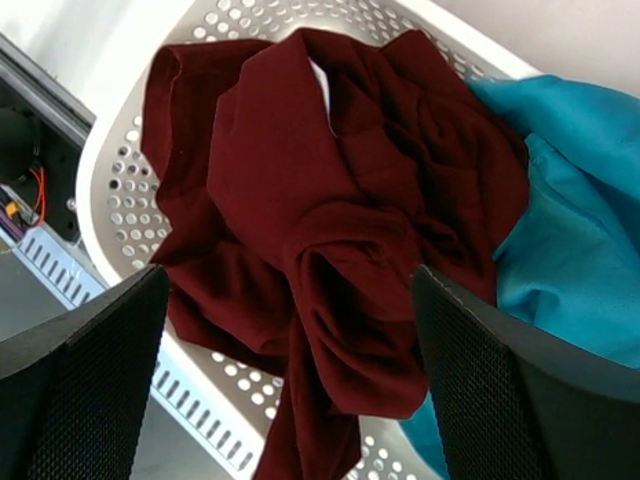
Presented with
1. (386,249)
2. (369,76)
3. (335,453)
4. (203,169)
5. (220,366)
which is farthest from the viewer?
(203,169)

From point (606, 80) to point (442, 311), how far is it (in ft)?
0.864

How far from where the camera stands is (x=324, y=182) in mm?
246

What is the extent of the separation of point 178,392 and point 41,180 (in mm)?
210

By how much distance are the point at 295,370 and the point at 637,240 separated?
183 mm

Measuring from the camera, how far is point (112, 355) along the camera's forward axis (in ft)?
0.341

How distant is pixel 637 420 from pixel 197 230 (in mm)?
308

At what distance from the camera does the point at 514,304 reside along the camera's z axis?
0.272 metres

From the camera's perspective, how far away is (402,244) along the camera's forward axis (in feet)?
0.748

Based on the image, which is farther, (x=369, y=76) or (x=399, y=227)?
(x=369, y=76)

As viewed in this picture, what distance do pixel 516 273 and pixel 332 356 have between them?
98 mm

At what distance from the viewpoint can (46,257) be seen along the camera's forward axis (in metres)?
0.459

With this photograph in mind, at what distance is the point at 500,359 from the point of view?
0.290ft

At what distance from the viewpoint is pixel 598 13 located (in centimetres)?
31.5

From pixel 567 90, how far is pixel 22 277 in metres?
0.452

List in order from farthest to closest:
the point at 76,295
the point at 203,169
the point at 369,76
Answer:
the point at 76,295 → the point at 203,169 → the point at 369,76

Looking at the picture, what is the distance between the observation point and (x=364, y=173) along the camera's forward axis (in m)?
0.241

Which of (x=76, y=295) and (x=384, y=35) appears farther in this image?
(x=76, y=295)

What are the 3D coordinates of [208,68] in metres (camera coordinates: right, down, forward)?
(-0.068, -0.104, 0.318)

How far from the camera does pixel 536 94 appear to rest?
0.808 ft

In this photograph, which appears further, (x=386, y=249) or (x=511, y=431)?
(x=386, y=249)

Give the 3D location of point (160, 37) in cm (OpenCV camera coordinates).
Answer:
(-9.6, -12.2, 31.3)

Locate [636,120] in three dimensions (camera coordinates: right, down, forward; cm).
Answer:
(13.7, -5.2, 23.4)
